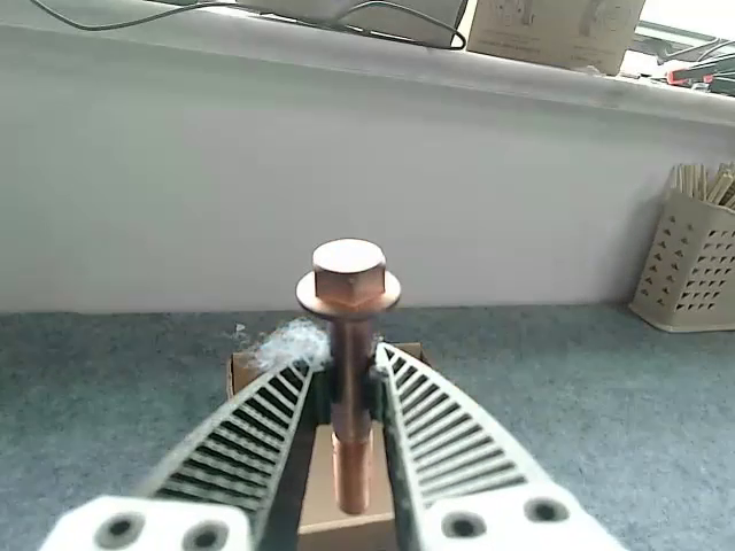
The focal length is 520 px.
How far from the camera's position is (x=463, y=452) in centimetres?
9.1

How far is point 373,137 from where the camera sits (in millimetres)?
491

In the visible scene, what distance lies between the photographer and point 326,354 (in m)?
0.127

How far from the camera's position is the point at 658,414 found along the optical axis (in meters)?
0.474

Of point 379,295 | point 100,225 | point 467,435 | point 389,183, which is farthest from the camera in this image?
point 389,183

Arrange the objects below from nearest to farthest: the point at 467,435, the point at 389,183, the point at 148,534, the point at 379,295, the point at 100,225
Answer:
1. the point at 148,534
2. the point at 467,435
3. the point at 379,295
4. the point at 100,225
5. the point at 389,183

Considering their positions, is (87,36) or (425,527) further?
(87,36)

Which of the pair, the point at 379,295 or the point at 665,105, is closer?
the point at 379,295

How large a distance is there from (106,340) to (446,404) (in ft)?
1.400

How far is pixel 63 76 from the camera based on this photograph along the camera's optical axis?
40.0 centimetres

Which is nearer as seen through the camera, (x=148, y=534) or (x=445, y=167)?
(x=148, y=534)

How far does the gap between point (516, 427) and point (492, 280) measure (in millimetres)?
218

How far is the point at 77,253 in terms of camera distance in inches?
18.18

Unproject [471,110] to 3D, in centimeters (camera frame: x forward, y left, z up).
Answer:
(50.8, -10.2, 16.2)

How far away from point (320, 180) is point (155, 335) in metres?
0.208

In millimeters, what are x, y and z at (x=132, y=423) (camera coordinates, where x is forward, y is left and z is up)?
(372, 168, -105)

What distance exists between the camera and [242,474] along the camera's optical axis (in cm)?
8.8

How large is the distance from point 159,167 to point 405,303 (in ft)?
0.955

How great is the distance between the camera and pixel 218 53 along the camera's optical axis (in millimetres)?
423

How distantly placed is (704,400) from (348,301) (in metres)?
0.530

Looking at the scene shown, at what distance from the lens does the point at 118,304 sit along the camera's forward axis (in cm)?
49.2

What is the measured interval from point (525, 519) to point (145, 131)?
0.445m

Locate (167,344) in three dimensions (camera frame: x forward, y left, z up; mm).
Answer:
(459, 177, -61)
